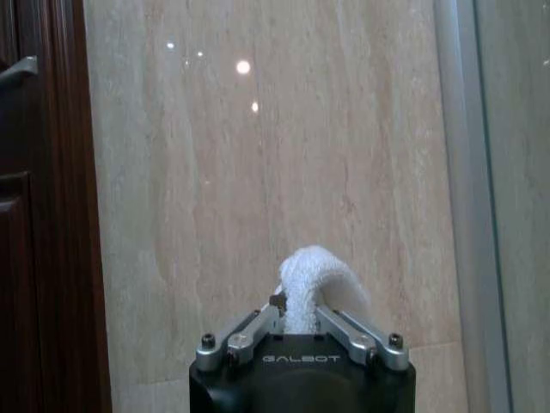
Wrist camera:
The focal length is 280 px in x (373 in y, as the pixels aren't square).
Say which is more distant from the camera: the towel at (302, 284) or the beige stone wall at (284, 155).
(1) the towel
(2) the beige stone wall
(2)
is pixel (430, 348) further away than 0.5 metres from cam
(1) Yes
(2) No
(2)
